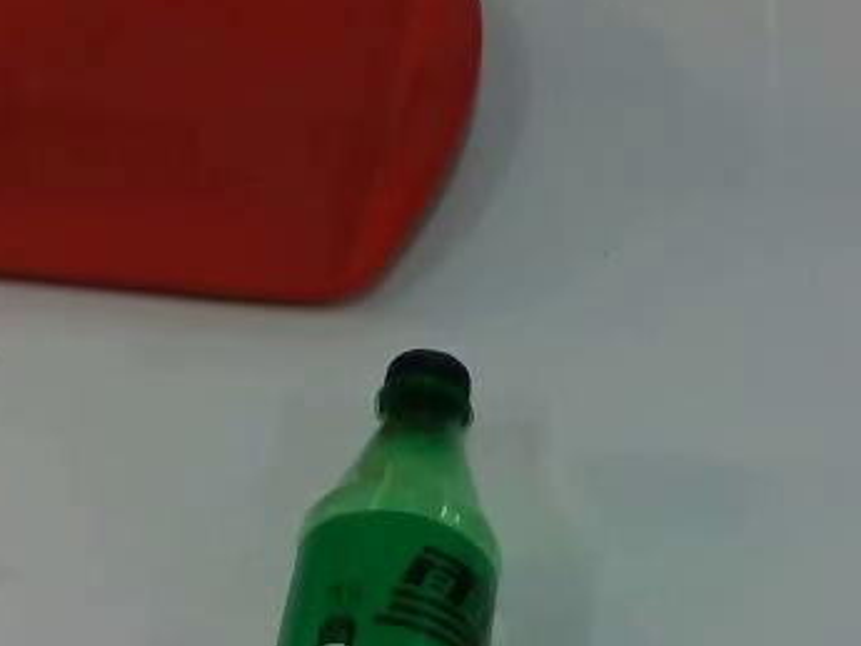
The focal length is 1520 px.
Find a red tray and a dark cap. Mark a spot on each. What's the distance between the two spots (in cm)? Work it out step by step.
Red tray: at (143, 98), depth ≈ 65.2 cm
Dark cap: at (420, 377), depth ≈ 48.5 cm
Offset across the image ≈ 17.9 cm
Depth offset = 65.2 − 48.5 = 16.7 cm
Total distance = √(offset across the image² + depth offset²) = √(17.9² + 16.7²) = 24.5 cm
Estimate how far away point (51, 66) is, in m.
0.668
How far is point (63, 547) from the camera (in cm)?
49.8
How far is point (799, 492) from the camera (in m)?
0.510
